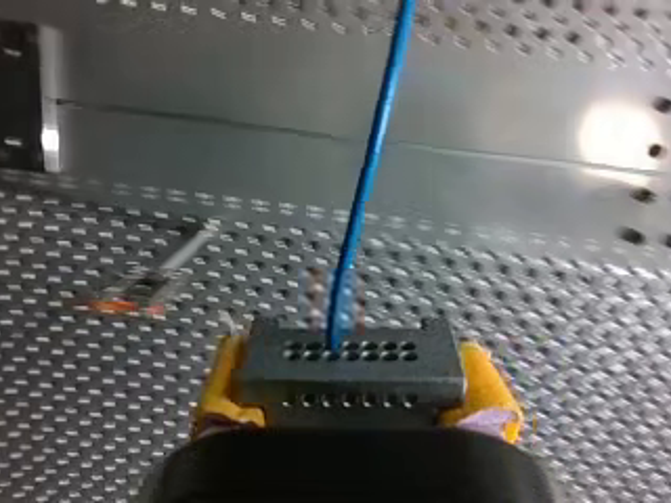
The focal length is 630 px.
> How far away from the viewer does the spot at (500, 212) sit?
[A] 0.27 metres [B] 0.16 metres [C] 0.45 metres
C
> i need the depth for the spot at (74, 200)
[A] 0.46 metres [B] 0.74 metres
A
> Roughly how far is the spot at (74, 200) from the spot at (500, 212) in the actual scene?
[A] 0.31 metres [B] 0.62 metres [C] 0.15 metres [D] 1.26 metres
A
